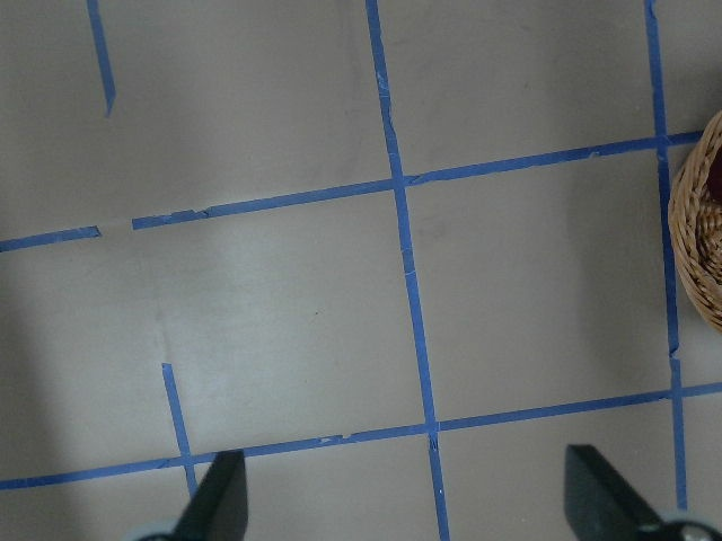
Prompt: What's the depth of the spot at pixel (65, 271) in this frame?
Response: roughly 19.5 inches

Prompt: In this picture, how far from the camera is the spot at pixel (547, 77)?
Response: roughly 18.1 inches

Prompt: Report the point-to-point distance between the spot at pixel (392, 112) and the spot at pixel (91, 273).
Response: roughly 12.5 inches

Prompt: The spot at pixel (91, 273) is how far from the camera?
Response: roughly 19.5 inches

